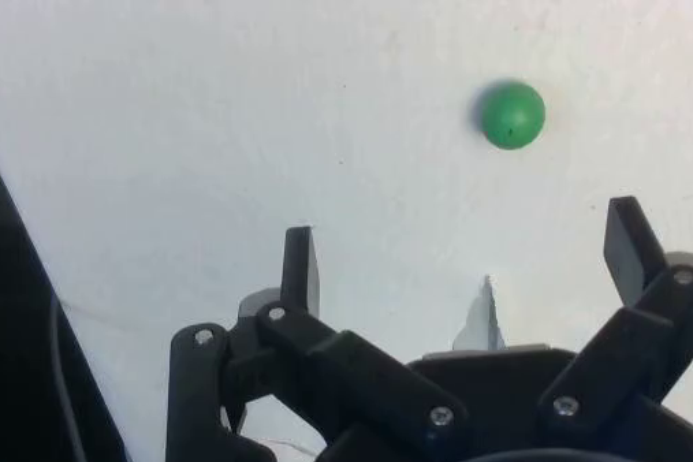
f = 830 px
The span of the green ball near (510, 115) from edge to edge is 4.2 cm.
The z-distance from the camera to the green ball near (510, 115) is 54.9 cm.
